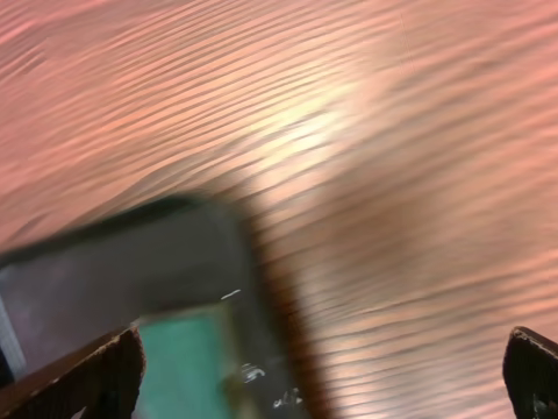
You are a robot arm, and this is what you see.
(1) Tell me the up/down offset of the sponge located at (186, 361) relative to the end effector's line of sight in the wrist image.
[a] 10.9 centimetres down
[b] 10.9 centimetres up
Solution: a
(2) How far does the hand need to go straight ahead to be even with the sponge located at (186, 361)?
[a] 33.3 centimetres
[b] 9.7 centimetres
[c] 18.0 centimetres
Solution: b
(3) Do I correct left or right to get aligned with the sponge located at (186, 361)?
[a] right
[b] left
Solution: b
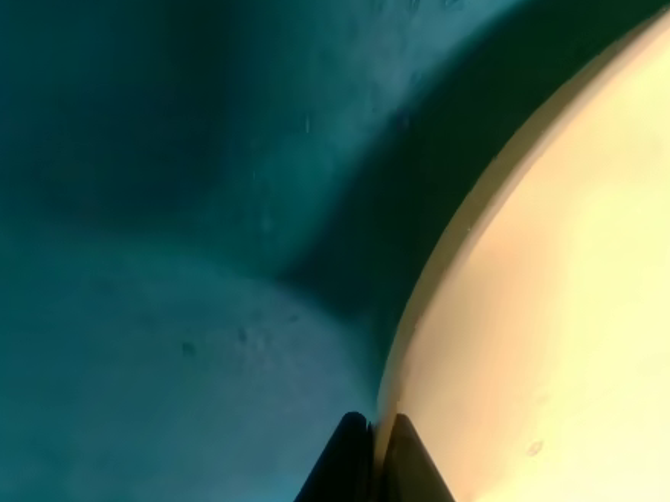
(4) Tell me the up/down offset of the plate located at (647, 293) relative to the end effector's line of sight in the wrist image.
[a] 2.4 centimetres down
[b] 2.4 centimetres up
Solution: b
(5) How far does the hand need to go straight ahead to be even with the tray located at (69, 215)?
[a] 1.6 centimetres
[b] 2.8 centimetres
Solution: a
(6) Do I correct left or right to get aligned with the tray located at (69, 215)?
[a] right
[b] left
Solution: b
